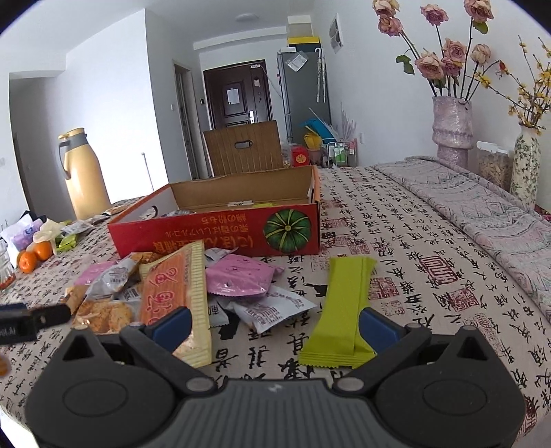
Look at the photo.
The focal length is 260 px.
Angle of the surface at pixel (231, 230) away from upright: 4 deg
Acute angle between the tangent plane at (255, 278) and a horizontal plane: 16 deg
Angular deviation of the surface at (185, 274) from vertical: 76 deg
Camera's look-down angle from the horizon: 23 deg
